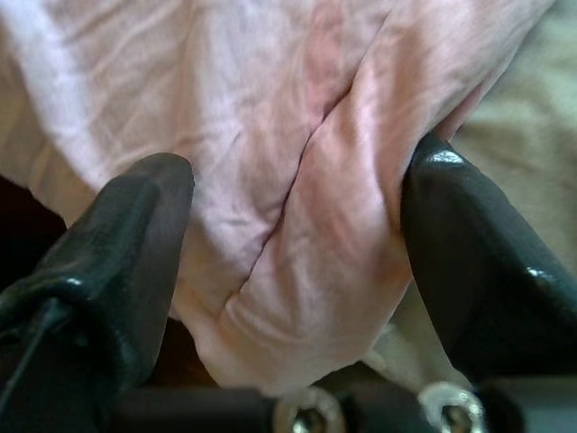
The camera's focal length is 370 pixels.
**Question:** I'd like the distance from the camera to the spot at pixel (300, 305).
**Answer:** 10.0 cm

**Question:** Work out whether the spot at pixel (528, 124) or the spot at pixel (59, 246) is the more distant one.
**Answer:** the spot at pixel (528, 124)

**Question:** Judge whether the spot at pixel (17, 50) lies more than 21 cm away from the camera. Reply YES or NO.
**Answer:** NO

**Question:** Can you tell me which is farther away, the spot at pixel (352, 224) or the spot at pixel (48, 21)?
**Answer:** the spot at pixel (48, 21)

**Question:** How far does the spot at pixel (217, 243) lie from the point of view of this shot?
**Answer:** 10.5 cm

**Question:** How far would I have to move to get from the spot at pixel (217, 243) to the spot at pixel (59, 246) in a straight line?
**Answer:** 5.0 cm

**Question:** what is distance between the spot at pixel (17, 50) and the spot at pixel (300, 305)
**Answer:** 11.9 cm

